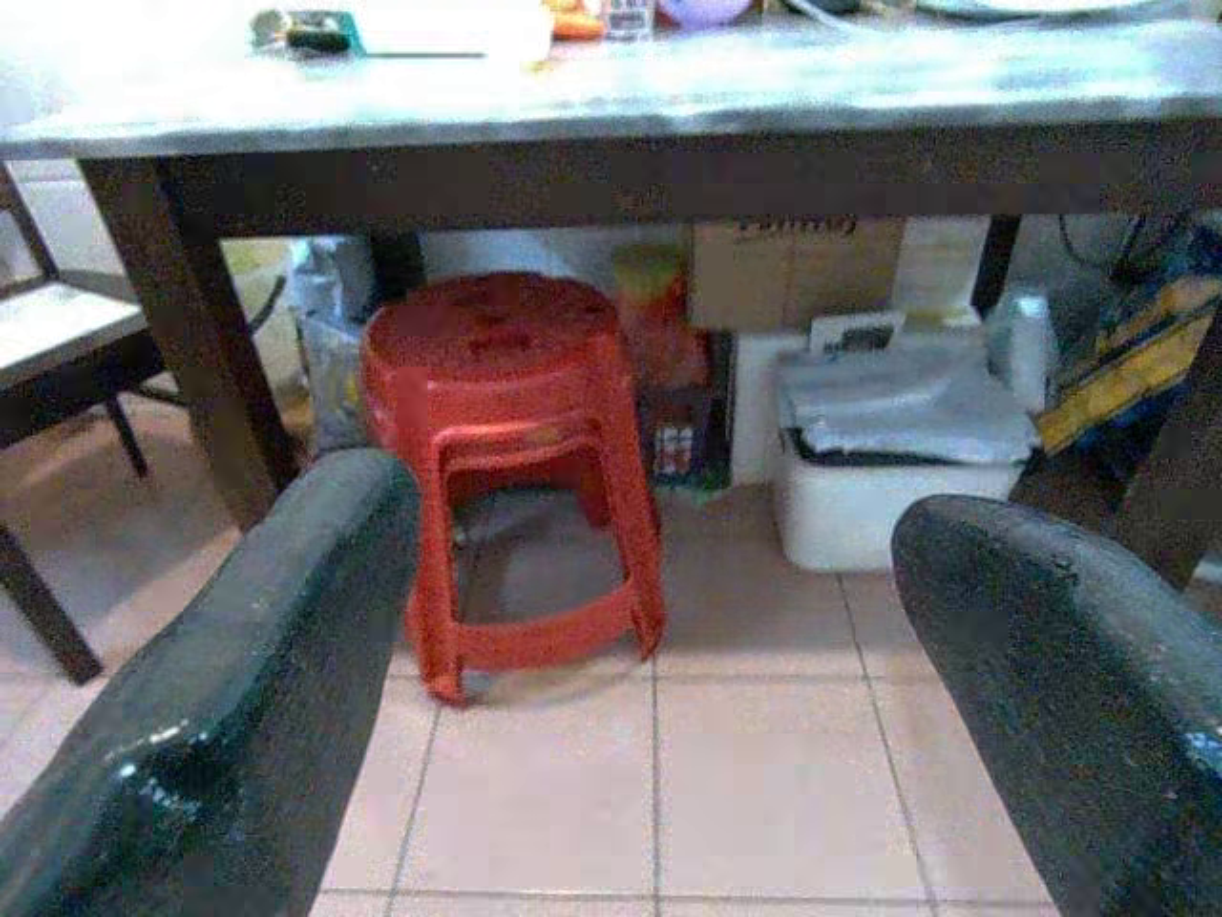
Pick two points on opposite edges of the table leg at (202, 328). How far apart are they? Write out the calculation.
Physical span ≈ 8.4 cm
Edges: (160, 347), (241, 312)
Span in the image = √((241 - 160)² + (347 - 312)²) = 88 px
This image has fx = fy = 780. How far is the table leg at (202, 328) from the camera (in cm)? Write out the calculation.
Distance from the camera = focal length · physical span / span in the image = 780 · 8.4 / 88 = 74.5 cm
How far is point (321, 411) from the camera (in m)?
1.241
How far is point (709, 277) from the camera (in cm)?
115.9
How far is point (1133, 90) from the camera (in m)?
0.563
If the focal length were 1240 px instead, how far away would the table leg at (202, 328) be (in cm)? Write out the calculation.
Distance from the camera = focal length · physical span / span in the image = 1240 · 8.4 / 88 = 118.4 cm
